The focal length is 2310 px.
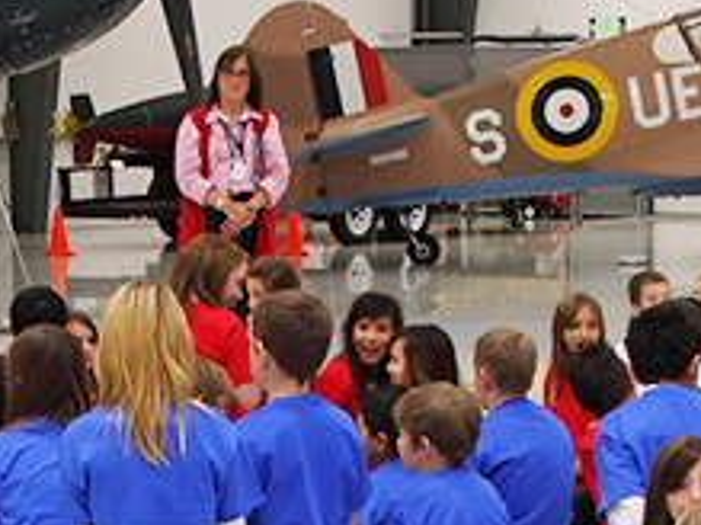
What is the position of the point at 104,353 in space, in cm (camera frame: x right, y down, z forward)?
(-32, 12, 303)

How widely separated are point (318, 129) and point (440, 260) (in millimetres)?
1845

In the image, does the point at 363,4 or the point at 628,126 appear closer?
the point at 628,126

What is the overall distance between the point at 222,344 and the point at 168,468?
2.25 m

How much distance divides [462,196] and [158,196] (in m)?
3.93

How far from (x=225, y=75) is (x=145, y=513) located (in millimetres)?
6466

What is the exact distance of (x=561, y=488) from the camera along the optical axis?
12.4 feet

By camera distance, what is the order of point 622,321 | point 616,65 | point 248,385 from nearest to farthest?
point 248,385
point 622,321
point 616,65

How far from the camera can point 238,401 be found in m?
4.38

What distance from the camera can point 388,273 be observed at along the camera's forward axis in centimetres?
1470

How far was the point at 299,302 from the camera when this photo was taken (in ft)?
12.3

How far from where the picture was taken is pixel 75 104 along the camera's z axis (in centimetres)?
2018

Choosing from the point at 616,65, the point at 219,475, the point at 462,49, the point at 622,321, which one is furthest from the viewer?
the point at 462,49

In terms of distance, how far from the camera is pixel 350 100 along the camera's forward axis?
49.2 ft

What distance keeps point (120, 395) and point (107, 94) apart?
19.9m

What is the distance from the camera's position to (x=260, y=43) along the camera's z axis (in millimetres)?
15076

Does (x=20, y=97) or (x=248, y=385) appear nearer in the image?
(x=248, y=385)

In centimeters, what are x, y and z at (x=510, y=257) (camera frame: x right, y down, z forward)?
(113, -3, 1625)

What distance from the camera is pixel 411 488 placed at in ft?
11.6

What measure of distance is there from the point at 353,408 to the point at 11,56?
579 cm

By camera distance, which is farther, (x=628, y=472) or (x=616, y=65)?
(x=616, y=65)

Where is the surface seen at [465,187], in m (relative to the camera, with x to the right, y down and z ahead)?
(0.68, -0.44, 13.58)

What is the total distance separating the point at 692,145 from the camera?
496 inches
